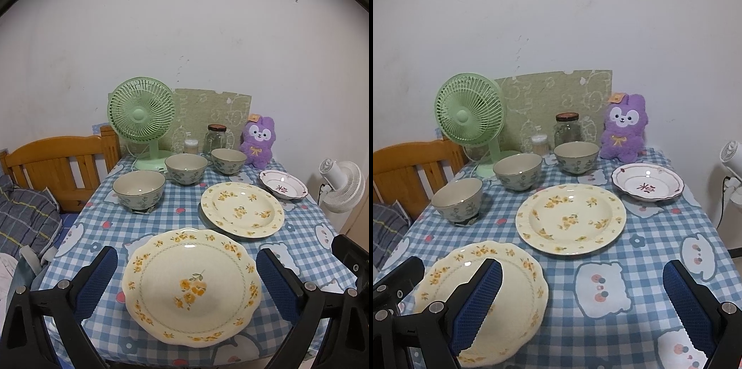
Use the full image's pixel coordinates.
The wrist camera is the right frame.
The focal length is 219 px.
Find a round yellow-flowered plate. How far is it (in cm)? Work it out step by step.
Position in the image: (570, 218)
Edge pixels: (515, 219), (626, 219)
Size in pixels = 626 - 515 = 111 px
True size ≈ 20.3 cm
Depth = focal length × true size / size in pixels = 219 × 20.3 / 111 = 40.1 cm
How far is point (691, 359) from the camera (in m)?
0.20
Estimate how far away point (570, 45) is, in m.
0.56
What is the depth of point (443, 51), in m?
0.52
